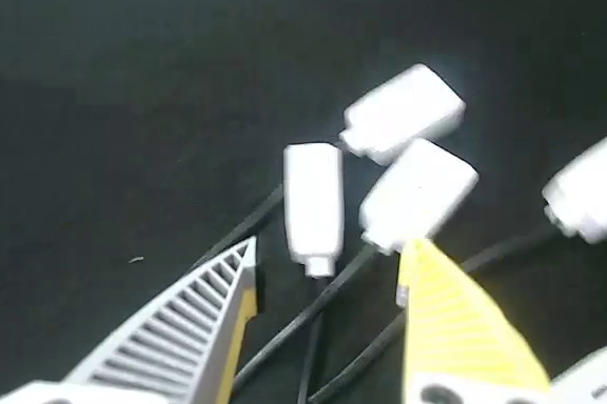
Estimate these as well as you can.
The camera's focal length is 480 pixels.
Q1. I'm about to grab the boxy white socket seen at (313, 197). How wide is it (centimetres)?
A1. Around 2.6 centimetres across.

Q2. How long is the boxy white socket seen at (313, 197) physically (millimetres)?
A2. About 58 millimetres.

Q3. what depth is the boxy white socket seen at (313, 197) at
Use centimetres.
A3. Close to 20.5 centimetres.

